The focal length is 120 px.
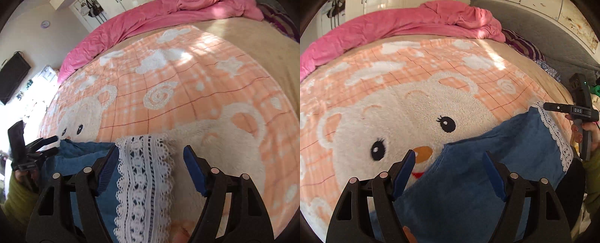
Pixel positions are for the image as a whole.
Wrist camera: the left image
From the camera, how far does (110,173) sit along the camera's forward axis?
0.283 feet

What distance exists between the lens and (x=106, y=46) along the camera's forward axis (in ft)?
2.11

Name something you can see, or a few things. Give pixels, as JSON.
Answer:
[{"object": "yellow-green sleeve", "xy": [17, 198]}]

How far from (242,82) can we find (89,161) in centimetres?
28.9

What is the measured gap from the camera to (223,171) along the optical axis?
0.323ft

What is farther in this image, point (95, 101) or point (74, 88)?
point (74, 88)

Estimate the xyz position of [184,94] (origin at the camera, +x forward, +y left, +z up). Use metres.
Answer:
(0.182, -0.056, 0.041)

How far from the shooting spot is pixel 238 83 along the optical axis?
14.5cm

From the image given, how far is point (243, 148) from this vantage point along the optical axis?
3.94 inches

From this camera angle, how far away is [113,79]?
322mm

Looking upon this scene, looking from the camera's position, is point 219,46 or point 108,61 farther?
point 108,61

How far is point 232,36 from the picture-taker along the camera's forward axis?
8.66 inches

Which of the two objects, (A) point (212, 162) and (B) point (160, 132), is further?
(B) point (160, 132)

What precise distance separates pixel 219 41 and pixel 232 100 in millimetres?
218

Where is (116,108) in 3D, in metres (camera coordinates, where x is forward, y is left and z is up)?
(0.241, 0.072, 0.023)

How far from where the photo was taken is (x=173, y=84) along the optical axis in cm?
20.5

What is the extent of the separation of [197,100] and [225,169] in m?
0.11

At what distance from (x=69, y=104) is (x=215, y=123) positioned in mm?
519
